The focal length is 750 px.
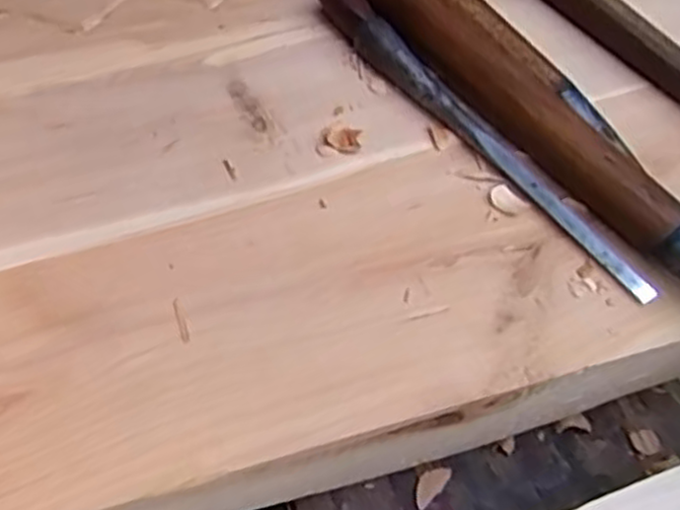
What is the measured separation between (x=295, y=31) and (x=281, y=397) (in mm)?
135

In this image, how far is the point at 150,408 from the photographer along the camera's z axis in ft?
0.577

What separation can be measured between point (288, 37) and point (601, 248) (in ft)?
0.403

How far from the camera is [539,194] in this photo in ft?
0.730

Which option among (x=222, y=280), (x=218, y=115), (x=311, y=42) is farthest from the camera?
(x=311, y=42)

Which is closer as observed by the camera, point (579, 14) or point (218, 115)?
point (218, 115)

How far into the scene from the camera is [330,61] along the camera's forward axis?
0.254 meters

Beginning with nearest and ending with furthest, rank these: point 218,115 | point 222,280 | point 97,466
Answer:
1. point 97,466
2. point 222,280
3. point 218,115

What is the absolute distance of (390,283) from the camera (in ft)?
0.672

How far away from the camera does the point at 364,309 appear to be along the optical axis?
20.0 cm

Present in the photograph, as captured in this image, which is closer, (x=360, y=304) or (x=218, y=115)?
(x=360, y=304)

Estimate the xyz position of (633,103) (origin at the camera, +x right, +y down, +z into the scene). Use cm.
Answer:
(10.3, -5.4, 27.1)

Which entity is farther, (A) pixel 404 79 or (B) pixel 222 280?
(A) pixel 404 79

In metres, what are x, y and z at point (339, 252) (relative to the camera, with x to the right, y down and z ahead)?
(-0.001, -0.001, 0.210)

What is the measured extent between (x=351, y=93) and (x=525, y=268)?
0.082 metres

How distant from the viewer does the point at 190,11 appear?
0.258 m

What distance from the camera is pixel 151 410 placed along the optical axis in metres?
0.176

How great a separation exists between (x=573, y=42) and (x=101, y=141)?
0.176 meters

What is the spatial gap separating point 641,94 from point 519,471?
13.6 cm

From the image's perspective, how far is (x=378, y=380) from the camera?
18.7 centimetres

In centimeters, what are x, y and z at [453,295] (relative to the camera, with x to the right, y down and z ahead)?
(3.0, 1.1, 20.5)

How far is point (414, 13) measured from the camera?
0.821 ft

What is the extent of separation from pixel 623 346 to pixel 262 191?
4.20 inches
